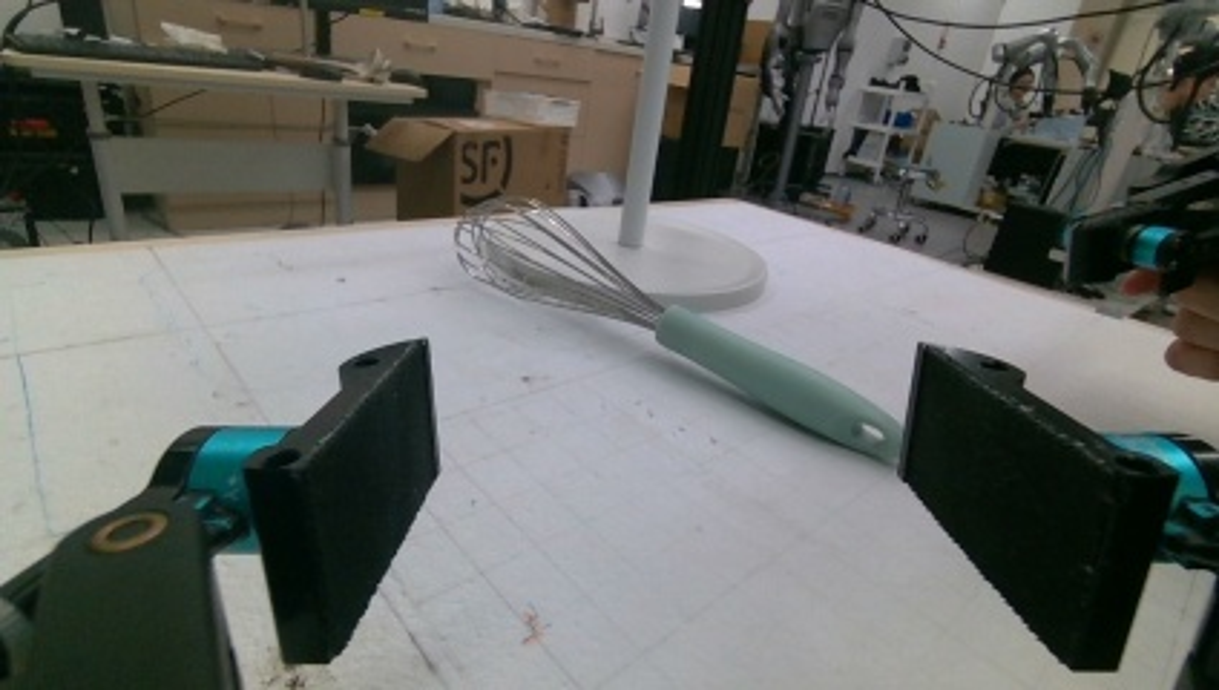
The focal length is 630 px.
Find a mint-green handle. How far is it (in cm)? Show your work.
Pixel: (789, 386)
Endpoints: (768, 407), (791, 361)
Span in pixels = √((791 − 768)² + (407 − 361)²) = 51 px
True span ≈ 2.3 cm
Depth = focal length × true span ÷ span in pixels = 630 × 2.3 ÷ 51 = 28.4 cm
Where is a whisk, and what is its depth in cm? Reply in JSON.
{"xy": [527, 254], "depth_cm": 42.3}
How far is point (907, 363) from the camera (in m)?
0.369
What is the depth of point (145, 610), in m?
0.050
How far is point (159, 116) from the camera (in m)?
1.894
